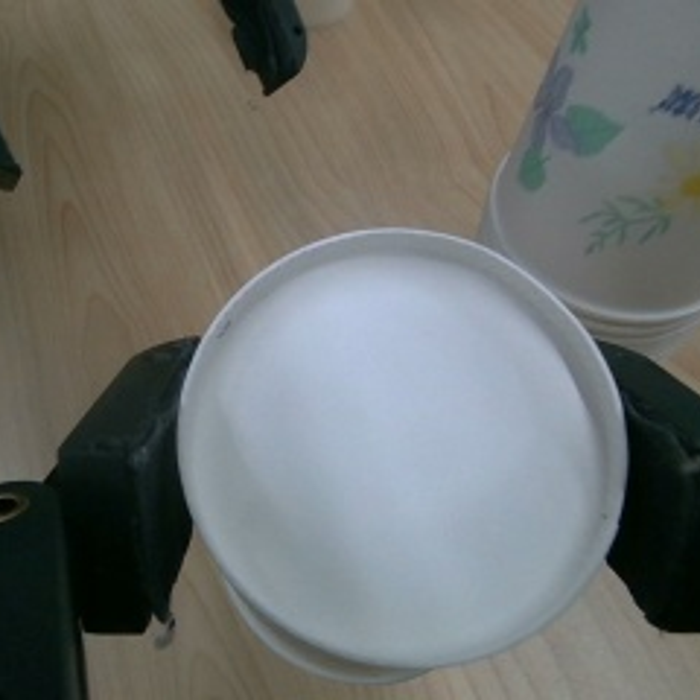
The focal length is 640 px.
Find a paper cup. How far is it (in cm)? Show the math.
Location: (403, 459)
Edges: (310, 248), (496, 650)
Apparent size = √((496 − 310)² + (650 − 248)²) = 443 px
Actual size ≈ 5.3 cm
Distance from the camera = focal length × actual size ÷ apparent size = 640 × 5.3 ÷ 443 = 7.7 cm
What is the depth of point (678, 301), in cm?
15.8
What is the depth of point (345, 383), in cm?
8.2
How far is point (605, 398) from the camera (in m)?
0.08
